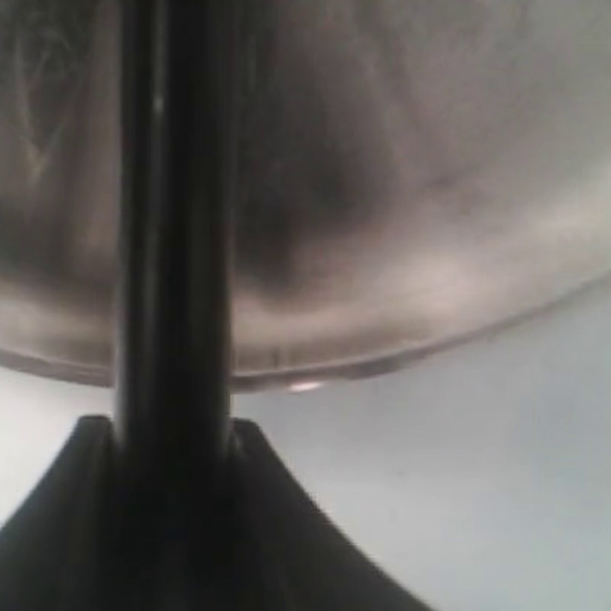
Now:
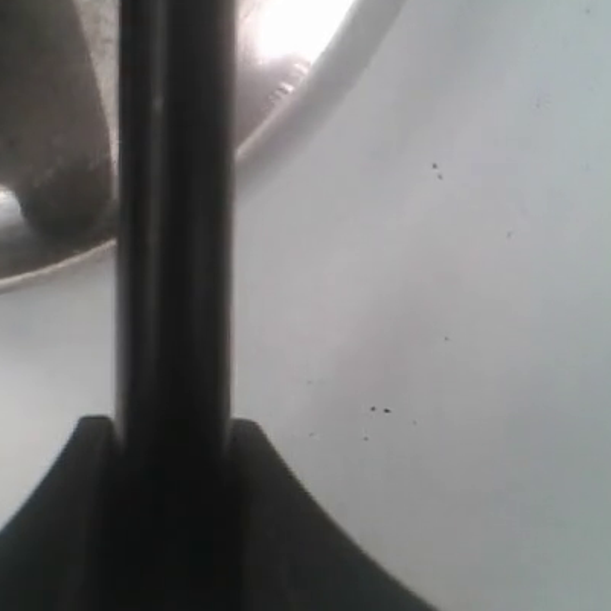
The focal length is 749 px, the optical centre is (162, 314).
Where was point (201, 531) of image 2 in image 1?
moved
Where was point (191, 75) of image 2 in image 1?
moved
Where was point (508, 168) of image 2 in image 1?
out of view
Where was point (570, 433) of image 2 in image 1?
out of view
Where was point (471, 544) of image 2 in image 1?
out of view
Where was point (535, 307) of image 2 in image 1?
out of view
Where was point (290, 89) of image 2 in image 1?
out of view
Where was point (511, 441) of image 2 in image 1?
out of view
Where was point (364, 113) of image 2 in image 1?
out of view
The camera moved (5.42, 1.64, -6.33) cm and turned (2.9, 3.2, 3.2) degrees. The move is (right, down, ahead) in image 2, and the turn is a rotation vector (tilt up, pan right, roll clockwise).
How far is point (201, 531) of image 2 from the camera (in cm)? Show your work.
Match in image 1: it moved, so can't triangulate
Depth ~ 9.7 cm
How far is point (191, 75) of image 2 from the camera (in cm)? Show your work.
Match in image 1: it moved, so can't triangulate
Depth ~ 9.3 cm
